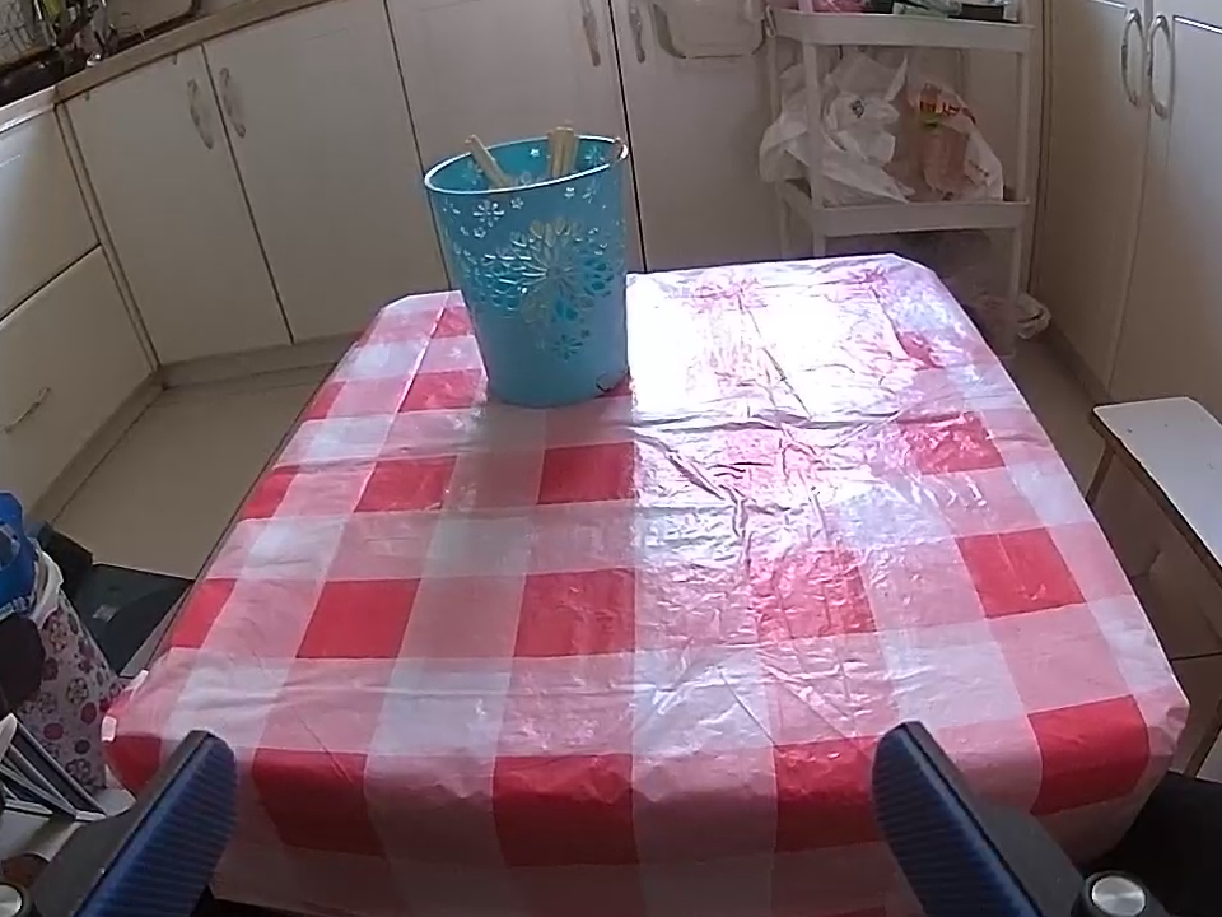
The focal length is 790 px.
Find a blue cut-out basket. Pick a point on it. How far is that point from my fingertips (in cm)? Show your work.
Where the fingertips would meet: at (563, 736), depth ≈ 12.9 cm
Blue cut-out basket: at (540, 251), depth ≈ 44.3 cm
Forward = object depth − fingertip depth = 44.3 − 12.9 = 31.4 cm
Right of the fingertips ≈ -1.1 cm
Down from the fingertips ≈ -19.5 cm
Total distance = √(forward² + right² + down²) = √(31.4² + (-1.1)² + (-19.5)²) = 37.0 cm
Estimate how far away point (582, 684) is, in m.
0.33
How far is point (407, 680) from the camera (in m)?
0.35
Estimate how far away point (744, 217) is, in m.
1.27
